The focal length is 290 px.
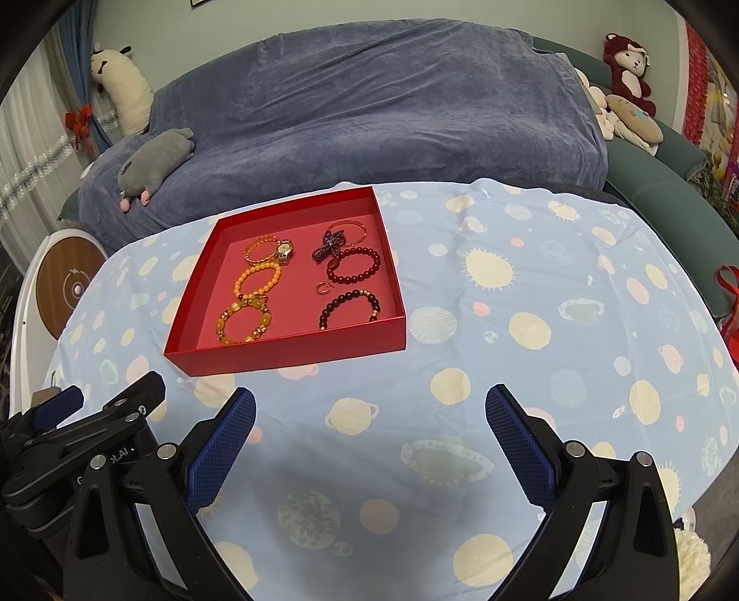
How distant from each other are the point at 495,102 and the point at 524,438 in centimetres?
130.3

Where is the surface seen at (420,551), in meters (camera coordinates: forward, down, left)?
(0.153, 0.176, -0.037)

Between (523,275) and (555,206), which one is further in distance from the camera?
(555,206)

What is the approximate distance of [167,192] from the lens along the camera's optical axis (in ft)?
2.721

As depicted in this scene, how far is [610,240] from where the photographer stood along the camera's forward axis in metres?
0.333

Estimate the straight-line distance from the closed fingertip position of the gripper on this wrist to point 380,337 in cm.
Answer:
11.5

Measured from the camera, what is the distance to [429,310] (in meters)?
0.290

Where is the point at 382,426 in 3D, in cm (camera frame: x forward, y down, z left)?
(22.1, 9.4, -0.9)

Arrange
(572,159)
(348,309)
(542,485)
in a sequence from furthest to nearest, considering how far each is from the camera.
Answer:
(572,159)
(348,309)
(542,485)

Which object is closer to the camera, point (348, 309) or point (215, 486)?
point (215, 486)

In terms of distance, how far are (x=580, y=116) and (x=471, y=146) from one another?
648mm

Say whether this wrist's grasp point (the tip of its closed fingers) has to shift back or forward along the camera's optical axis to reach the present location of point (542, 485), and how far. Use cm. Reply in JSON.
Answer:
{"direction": "back", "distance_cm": 7.3}

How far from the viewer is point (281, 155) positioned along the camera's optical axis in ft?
2.654

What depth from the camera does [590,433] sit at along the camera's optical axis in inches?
7.17

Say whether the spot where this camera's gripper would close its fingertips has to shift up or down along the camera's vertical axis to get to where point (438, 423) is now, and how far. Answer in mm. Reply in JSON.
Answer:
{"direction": "down", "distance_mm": 54}

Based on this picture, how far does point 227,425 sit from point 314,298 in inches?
9.74

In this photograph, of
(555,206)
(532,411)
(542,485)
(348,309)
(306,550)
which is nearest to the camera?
(542,485)

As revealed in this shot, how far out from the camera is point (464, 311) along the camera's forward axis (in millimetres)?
283

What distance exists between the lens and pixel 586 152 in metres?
0.742

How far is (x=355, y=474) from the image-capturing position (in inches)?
7.80

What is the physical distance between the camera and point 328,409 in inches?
9.27

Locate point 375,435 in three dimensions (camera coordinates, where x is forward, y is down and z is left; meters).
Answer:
(0.217, 0.100, -0.003)

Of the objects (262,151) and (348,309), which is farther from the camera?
(262,151)

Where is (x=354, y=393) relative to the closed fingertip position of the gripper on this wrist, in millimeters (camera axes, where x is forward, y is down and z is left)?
(114, 35, 16)

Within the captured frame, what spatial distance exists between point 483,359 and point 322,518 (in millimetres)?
195

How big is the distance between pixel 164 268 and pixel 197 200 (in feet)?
1.900

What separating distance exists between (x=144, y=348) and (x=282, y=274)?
0.227m
